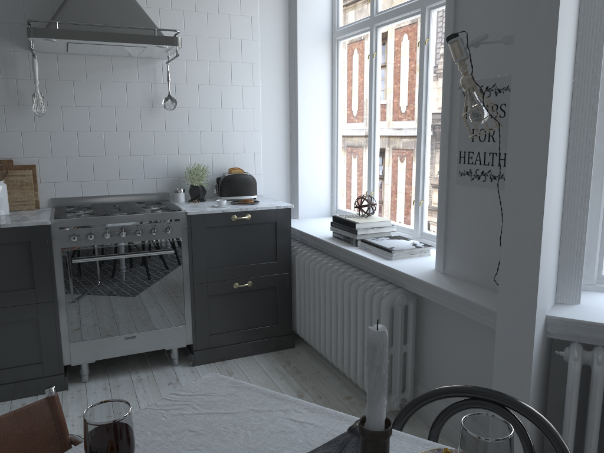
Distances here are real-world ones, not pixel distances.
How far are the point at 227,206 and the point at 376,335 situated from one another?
2.92m

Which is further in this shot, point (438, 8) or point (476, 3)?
point (438, 8)

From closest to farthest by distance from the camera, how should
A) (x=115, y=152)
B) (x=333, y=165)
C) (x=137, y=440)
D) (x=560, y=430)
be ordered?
(x=137, y=440), (x=560, y=430), (x=115, y=152), (x=333, y=165)

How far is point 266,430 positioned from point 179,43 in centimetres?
259

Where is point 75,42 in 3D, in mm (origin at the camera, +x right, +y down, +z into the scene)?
(-1299, -1056, 2996)

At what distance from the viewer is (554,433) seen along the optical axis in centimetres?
115

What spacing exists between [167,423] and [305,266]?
2.29 meters

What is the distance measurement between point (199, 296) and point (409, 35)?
83.8 inches

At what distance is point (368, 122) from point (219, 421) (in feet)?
9.17

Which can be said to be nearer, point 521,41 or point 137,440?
point 137,440

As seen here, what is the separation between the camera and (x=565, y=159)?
1994mm

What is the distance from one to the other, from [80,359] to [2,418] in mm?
1947

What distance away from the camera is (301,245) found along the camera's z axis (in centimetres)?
378

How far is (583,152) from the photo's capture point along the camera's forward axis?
6.53 feet

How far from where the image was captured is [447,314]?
257 centimetres

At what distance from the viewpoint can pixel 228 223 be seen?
3.41 metres

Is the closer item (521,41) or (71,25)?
(521,41)

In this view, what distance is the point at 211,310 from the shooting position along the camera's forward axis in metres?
3.47

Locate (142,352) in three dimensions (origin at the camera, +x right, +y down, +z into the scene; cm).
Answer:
(-101, 80, 332)

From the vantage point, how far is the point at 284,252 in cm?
361

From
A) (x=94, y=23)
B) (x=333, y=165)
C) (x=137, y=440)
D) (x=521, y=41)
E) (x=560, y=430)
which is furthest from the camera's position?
(x=333, y=165)

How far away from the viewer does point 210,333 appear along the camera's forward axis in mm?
3490

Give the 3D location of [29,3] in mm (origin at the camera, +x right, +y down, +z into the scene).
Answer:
(-1713, -1401, 3292)
